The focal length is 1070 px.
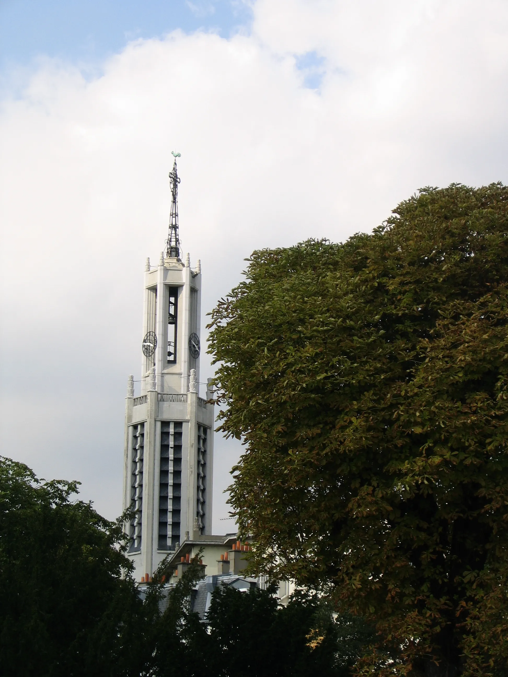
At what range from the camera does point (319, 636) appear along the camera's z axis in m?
23.9

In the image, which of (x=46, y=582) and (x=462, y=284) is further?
(x=462, y=284)

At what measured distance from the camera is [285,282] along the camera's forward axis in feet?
82.6

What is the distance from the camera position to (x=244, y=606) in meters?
22.3

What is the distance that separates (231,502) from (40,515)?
4963mm

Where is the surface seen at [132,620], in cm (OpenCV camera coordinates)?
(-222, 516, 1958)

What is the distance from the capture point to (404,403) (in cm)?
2219

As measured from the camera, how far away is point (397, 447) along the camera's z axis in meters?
22.6

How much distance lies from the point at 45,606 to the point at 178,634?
3546 mm

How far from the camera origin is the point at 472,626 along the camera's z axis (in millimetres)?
21125

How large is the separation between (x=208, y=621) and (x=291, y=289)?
787cm

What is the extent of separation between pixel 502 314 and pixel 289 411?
16.3ft

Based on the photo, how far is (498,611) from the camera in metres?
20.7

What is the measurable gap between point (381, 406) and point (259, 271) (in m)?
6.25

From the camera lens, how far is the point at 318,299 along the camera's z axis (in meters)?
23.8

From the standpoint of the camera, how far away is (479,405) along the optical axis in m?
21.5

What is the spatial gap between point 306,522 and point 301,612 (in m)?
2.00

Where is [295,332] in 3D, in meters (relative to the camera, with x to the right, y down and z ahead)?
(0.94, -0.14, 24.05)

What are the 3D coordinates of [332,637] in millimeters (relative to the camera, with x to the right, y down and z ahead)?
(1636, 6284, 22469)
